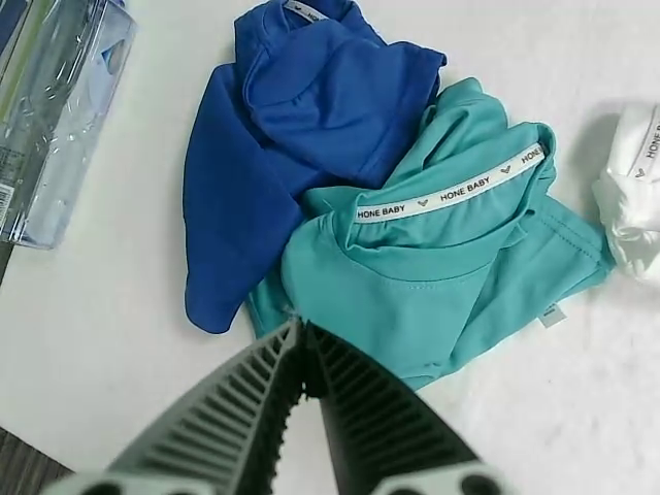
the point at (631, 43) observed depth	11.6 inches
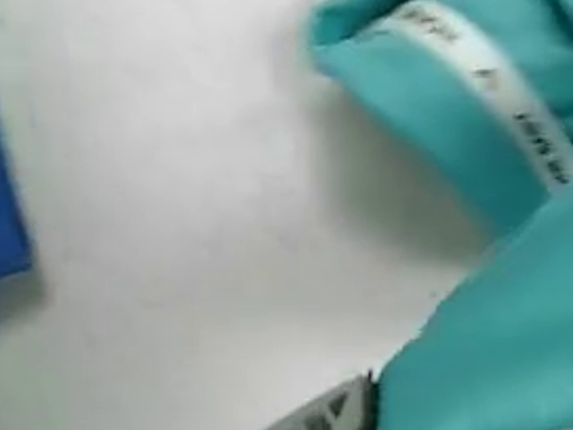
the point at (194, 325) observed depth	10.7 inches
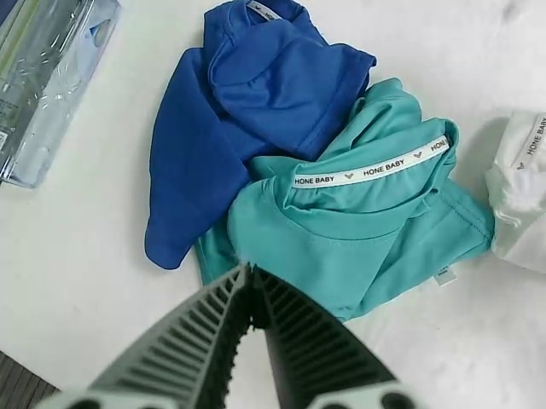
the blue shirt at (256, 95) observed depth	12.1 inches
